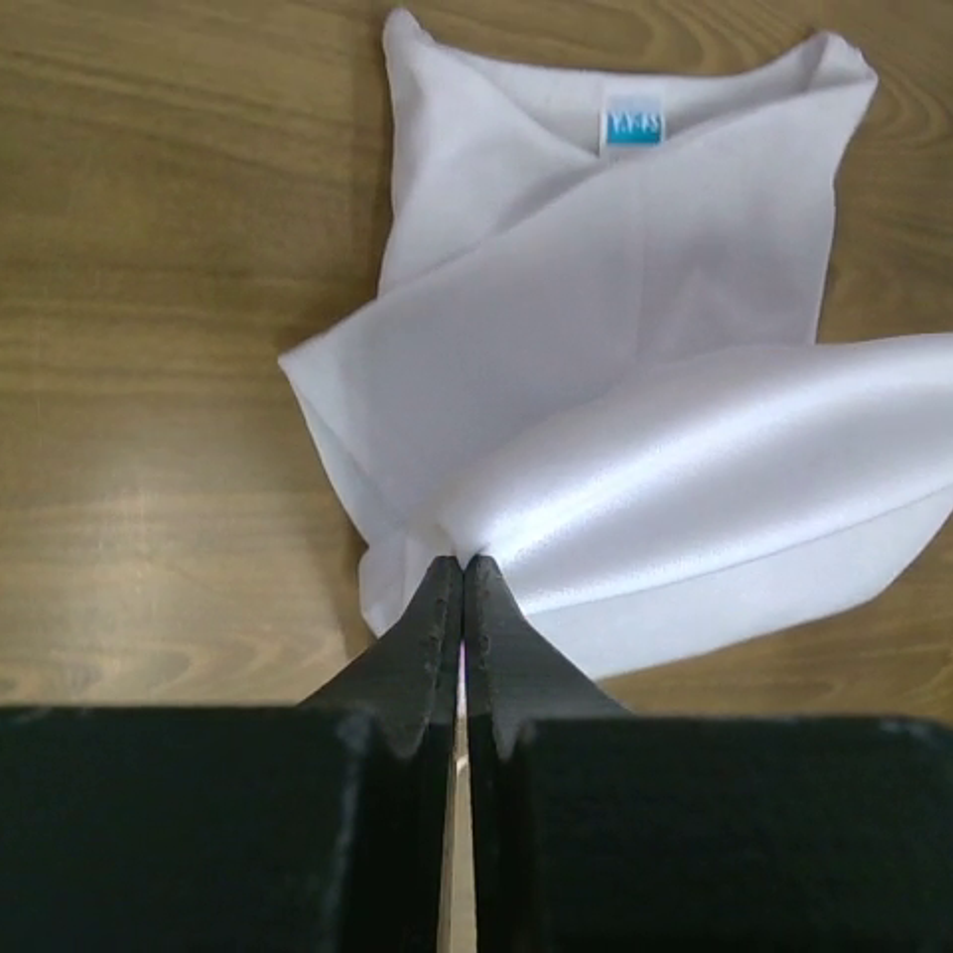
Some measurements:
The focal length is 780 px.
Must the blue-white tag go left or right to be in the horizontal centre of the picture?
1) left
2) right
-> 1
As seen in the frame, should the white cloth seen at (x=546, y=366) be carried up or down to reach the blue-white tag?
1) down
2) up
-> 2
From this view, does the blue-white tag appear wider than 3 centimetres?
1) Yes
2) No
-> 2
